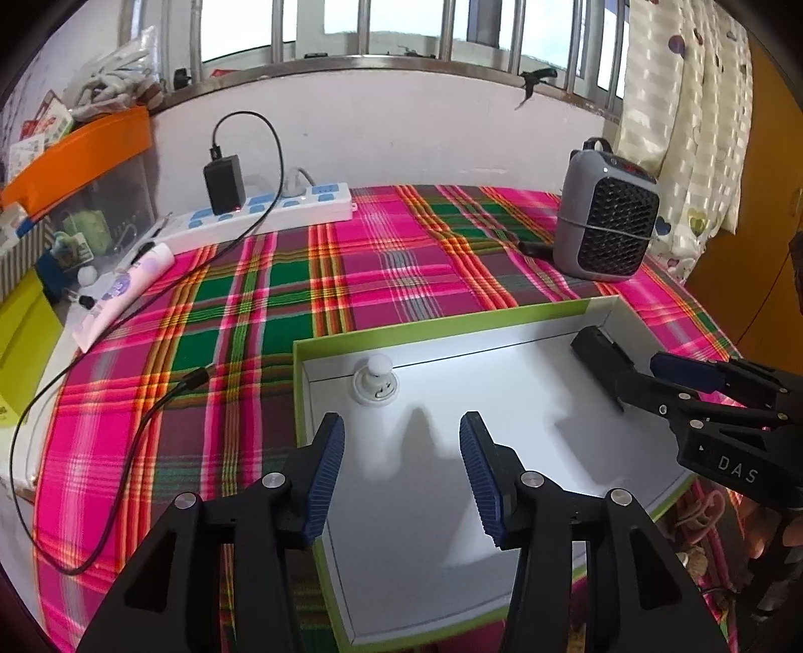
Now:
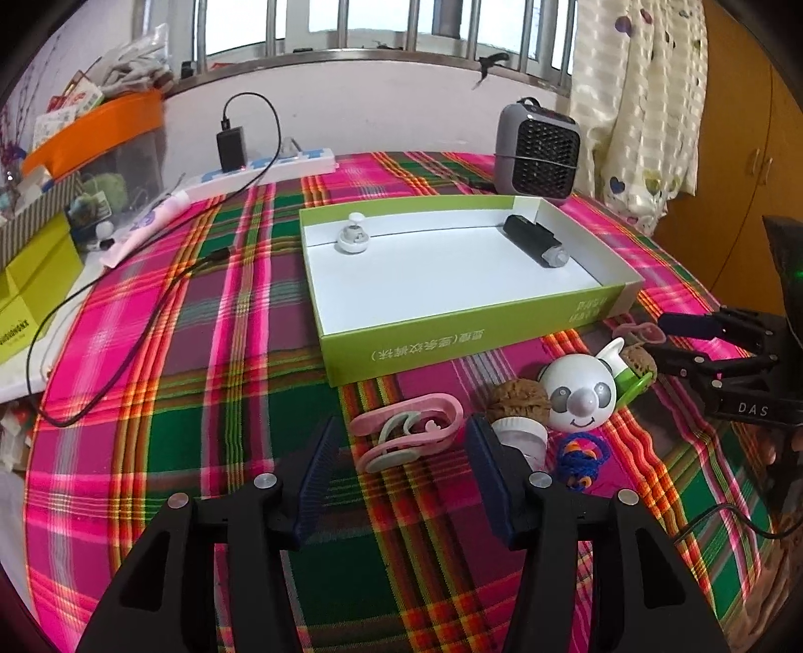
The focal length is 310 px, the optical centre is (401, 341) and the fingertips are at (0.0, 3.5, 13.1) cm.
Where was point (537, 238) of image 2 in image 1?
[608, 358]
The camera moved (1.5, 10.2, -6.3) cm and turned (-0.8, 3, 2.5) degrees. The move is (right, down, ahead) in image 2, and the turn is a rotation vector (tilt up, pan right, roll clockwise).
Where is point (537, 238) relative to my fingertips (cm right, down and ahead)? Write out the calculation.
In image 1: (608, 358)
Lens distortion: too large to triangulate
Estimated depth ~ 24.1 cm
Right of the camera ~ 11.9 cm
Down from the camera ~ -9.0 cm
From the fingertips = (right, down, depth) - fingertips = (11.9, -9.0, 24.1) - (0.0, 3.5, 13.1) = (11.9, -12.5, 11.0) cm
Between the fingers? no
